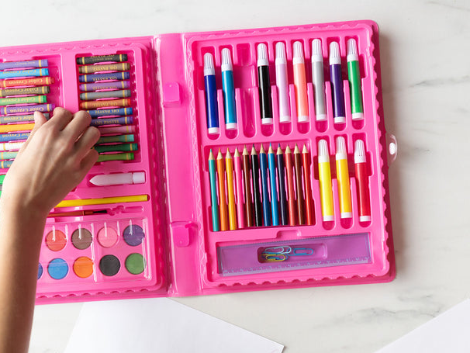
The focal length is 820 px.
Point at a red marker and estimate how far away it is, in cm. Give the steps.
Location: (362, 181)
Edge pixels: (358, 140), (365, 222)
Apparent size = √((365 - 358)² + (222 - 140)²) = 82 px
Actual size ≈ 9.1 cm
Depth = focal length · actual size / apparent size = 820 · 9.1 / 82 = 91.0 cm
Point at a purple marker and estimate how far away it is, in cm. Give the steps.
Location: (336, 84)
Edge pixels: (333, 41), (340, 123)
Apparent size = √((340 - 333)² + (123 - 41)²) = 82 px
Actual size ≈ 9.1 cm
Depth = focal length · actual size / apparent size = 820 · 9.1 / 82 = 91.0 cm
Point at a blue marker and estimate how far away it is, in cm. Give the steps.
Location: (211, 95)
Edge pixels: (208, 53), (213, 133)
Apparent size = √((213 - 208)² + (133 - 53)²) = 80 px
Actual size ≈ 8.8 cm
Depth = focal length · actual size / apparent size = 820 · 8.8 / 80 = 90.2 cm
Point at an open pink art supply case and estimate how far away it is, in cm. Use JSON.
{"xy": [181, 170], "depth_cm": 92.3}
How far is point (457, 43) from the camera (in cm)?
93.1
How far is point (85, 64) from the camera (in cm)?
90.8
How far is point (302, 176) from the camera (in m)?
0.907
